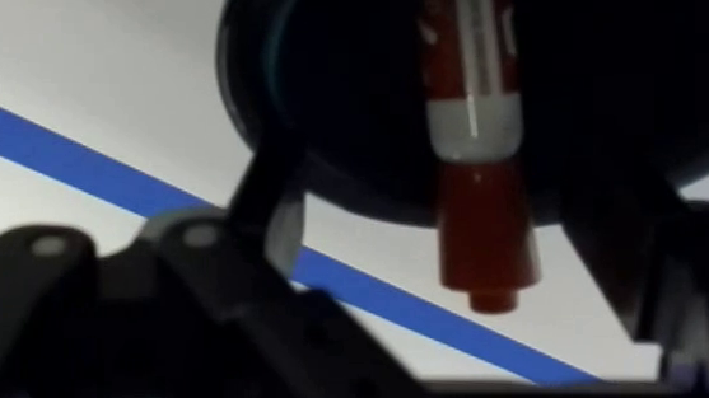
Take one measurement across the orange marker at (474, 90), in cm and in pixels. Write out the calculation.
Physical size ≈ 1.6 cm
Endpoints: (425, 95), (518, 86)
Size in pixels = √((518 - 425)² + (95 - 86)²) = 93 px
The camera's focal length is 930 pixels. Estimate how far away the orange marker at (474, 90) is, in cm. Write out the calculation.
Distance from the camera = focal length · physical size / size in pixels = 930 · 1.6 / 93 = 16.0 cm
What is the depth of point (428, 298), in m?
0.410
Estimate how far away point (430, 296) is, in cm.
41.0
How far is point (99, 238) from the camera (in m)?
0.363
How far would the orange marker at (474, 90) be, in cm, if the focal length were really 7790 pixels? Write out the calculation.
Distance from the camera = focal length · physical size / size in pixels = 7790 · 1.6 / 93 = 134.0 cm
